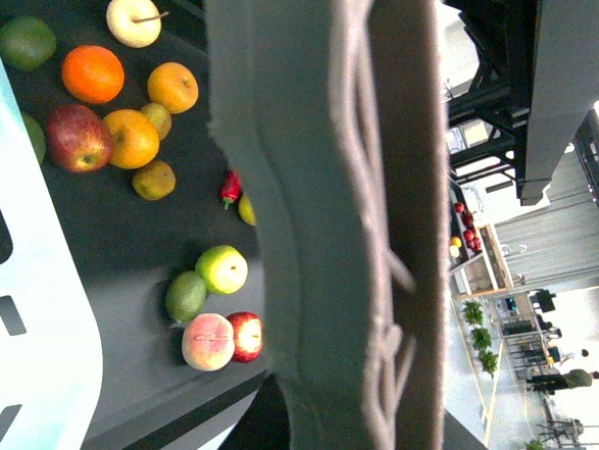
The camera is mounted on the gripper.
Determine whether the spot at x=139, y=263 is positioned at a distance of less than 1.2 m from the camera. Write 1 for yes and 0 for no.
1

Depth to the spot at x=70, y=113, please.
0.479 m

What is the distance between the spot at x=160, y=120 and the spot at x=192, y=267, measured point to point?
0.237 m

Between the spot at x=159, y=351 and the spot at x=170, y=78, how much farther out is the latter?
0.101 m

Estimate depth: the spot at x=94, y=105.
0.574 m

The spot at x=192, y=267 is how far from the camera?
0.652 m

